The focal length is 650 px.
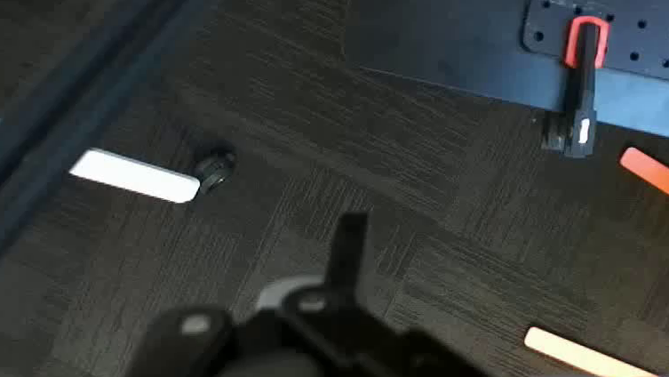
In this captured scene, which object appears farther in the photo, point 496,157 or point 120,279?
point 120,279

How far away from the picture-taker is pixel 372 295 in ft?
4.419

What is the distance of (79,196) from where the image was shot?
4.656 ft

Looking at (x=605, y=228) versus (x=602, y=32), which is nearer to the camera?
(x=602, y=32)

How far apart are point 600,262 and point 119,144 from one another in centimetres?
100.4

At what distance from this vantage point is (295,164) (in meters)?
1.343

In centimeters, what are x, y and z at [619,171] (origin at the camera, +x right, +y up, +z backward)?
(56.7, 3.4, -123.7)

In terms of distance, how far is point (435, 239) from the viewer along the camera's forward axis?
51.75 inches

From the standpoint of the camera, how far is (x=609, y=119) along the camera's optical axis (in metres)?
0.507

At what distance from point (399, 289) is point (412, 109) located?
36.8 cm

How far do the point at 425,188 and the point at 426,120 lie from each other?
13.8 centimetres

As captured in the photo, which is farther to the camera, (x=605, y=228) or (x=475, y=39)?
(x=605, y=228)

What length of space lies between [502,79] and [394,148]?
0.793 meters

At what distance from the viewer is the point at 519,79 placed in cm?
51.3

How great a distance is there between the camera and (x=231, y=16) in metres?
1.330

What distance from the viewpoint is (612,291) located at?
126.8cm

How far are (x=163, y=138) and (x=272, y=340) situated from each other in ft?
4.302

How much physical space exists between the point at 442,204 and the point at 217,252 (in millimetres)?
472

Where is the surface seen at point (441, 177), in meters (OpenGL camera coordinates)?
(0.216, 0.022, -1.299)

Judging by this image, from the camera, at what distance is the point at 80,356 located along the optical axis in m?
1.461

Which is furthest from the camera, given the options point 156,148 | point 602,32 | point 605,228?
point 156,148

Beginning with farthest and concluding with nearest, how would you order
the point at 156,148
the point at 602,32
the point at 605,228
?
the point at 156,148 > the point at 605,228 > the point at 602,32

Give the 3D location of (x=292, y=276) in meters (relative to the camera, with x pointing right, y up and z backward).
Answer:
(-0.082, -0.179, -1.368)
